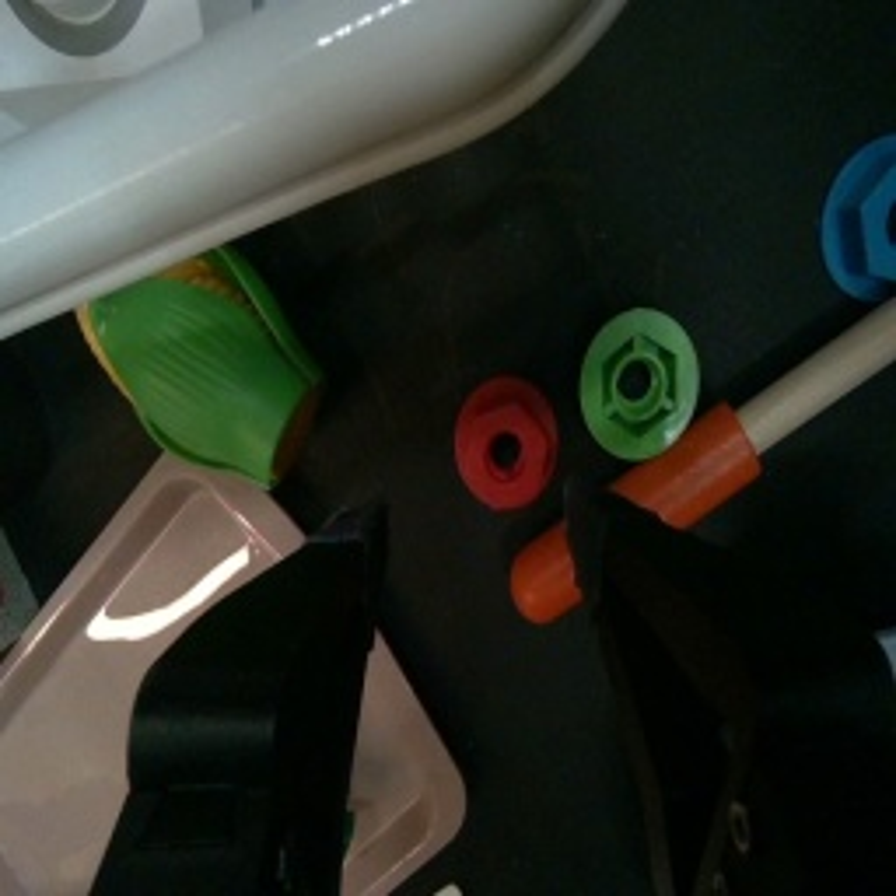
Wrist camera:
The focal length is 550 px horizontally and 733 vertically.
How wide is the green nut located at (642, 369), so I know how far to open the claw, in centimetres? about 3.4 cm
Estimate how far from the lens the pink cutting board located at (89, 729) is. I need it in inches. about 9.1 in
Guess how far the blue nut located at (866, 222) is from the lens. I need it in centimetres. about 15.2 cm
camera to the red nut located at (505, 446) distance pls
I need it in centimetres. about 18.4 cm
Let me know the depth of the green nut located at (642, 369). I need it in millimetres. about 170 mm
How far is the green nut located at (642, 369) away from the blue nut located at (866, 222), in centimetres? about 6.6 cm
